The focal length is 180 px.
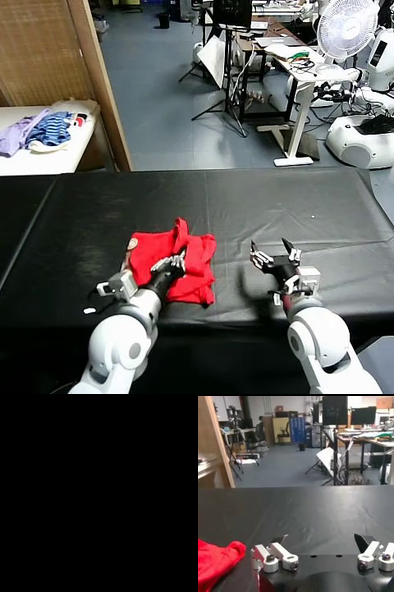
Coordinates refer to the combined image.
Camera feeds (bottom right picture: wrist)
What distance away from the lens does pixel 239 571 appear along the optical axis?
299 mm

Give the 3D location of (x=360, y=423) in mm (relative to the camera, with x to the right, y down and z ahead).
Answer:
(1348, -1479, 3537)

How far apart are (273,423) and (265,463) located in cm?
303.0

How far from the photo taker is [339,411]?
1.956 m

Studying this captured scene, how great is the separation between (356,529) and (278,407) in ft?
23.571

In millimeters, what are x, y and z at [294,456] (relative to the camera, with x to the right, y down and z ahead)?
(-40, -1068, 5057)

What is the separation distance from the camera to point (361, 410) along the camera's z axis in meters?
3.480

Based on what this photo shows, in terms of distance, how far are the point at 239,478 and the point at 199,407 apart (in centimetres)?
227.2

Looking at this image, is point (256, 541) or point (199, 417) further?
point (199, 417)

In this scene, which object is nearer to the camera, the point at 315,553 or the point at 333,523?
the point at 315,553

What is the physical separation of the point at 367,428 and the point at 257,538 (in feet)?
11.881

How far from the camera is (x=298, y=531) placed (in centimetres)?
38.4

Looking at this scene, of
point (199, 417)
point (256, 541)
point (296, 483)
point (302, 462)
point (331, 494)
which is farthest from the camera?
point (302, 462)

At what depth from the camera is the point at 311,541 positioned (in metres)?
0.347

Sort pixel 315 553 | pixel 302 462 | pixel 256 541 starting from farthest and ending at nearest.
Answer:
pixel 302 462 > pixel 256 541 > pixel 315 553

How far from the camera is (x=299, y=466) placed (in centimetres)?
405.7

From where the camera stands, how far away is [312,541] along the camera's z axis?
347mm

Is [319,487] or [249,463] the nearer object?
[319,487]

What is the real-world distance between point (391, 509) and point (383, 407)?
6834 millimetres

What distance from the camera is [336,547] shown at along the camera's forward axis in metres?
0.324

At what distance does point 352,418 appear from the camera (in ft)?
11.669

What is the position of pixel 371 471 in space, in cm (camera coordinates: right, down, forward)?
(148.6, -44.3, 329.9)

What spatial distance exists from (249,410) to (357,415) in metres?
4.634
